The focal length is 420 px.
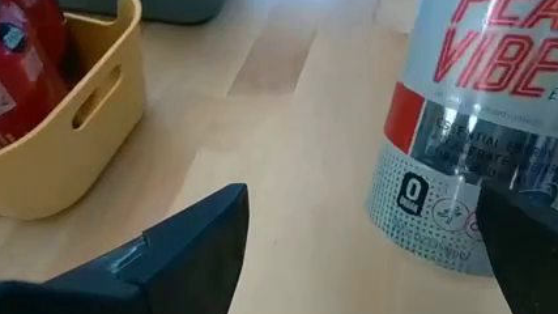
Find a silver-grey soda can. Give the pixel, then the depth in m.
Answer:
[519,89], 0.103 m

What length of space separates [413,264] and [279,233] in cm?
8.1

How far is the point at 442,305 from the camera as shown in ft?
0.76

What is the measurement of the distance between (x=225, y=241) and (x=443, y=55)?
74 millimetres

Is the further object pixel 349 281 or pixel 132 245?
pixel 349 281

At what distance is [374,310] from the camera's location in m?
0.23

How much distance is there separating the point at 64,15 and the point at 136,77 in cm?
6.7

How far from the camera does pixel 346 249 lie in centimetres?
25.1

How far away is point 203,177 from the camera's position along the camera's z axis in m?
0.28

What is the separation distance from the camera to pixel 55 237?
257 millimetres

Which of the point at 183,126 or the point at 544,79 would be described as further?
the point at 183,126

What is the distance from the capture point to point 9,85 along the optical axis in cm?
19.6

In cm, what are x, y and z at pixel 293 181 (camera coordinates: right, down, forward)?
(1.0, 1.5, 27.9)

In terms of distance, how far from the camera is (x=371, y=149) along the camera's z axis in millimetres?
293

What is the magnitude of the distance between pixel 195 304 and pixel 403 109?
8.0 cm

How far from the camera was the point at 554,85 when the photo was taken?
10.0cm

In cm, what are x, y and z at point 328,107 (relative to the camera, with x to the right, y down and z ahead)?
(3.8, -3.7, 31.7)

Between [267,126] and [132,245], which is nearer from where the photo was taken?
[132,245]
